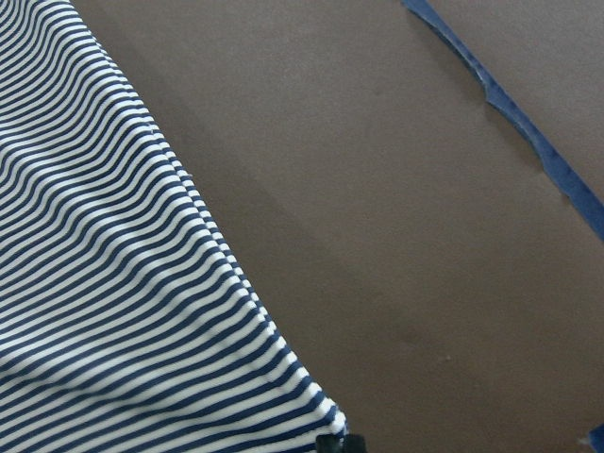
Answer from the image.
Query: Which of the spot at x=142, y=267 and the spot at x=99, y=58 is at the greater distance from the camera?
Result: The spot at x=99, y=58
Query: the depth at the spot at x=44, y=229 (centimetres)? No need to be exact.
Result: Approximately 20 cm
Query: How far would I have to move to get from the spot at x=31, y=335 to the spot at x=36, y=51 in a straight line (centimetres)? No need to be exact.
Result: Approximately 15 cm
